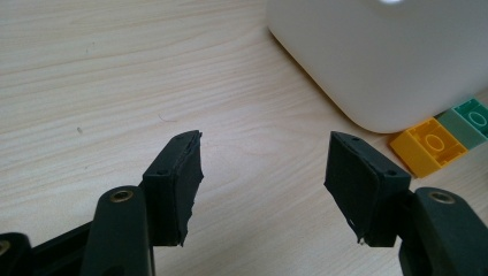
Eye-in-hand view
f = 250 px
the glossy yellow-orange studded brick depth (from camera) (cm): 16.9
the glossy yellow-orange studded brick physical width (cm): 3.8
